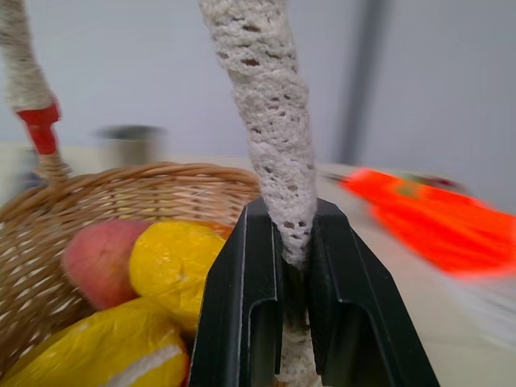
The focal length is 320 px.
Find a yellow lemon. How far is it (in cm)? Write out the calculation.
Position in the image: (174, 263)
Edge pixels: (159, 304), (186, 222)
Size in pixels = √((186 − 159)² + (304 − 222)²) = 86 px
Physical size ≈ 4.8 cm
Distance from the camera = focal length × physical size ÷ size in pixels = 320 × 4.8 ÷ 86 = 17.9 cm
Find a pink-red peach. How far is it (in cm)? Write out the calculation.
Position in the image: (100, 258)
Edge pixels: (93, 306), (110, 220)
Size in pixels = √((110 − 93)² + (306 − 220)²) = 88 px
Physical size ≈ 5.6 cm
Distance from the camera = focal length × physical size ÷ size in pixels = 320 × 5.6 ÷ 88 = 20.4 cm
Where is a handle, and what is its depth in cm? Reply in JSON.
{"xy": [263, 97], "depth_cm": 6.3}
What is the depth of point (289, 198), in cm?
6.6
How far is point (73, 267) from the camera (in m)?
0.188
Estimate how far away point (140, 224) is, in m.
0.202
